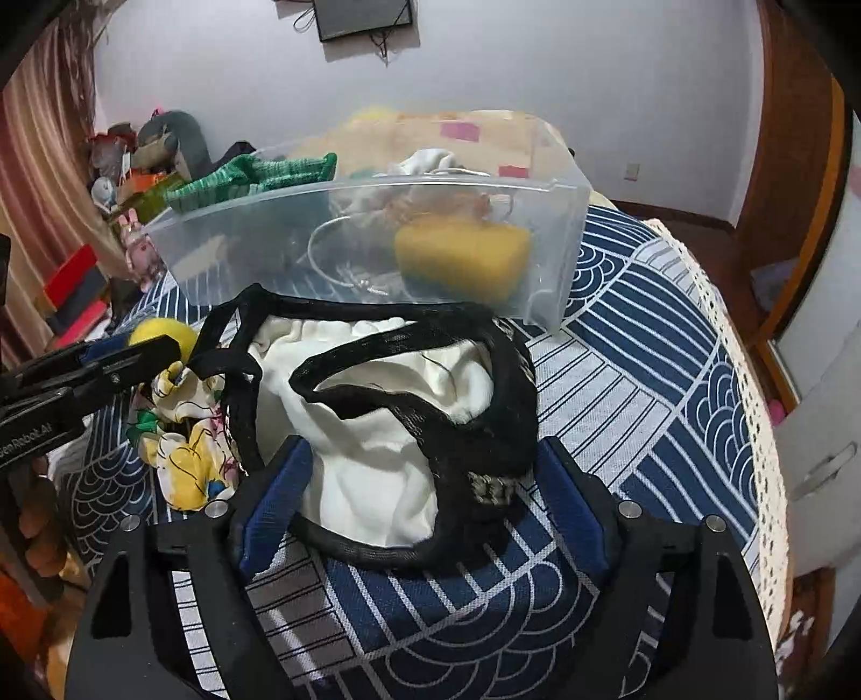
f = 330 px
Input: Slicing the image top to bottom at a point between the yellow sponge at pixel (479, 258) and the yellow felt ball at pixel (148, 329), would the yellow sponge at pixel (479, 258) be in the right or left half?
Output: Right
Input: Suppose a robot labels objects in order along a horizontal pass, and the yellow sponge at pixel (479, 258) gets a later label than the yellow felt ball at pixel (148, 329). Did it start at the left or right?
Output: Left
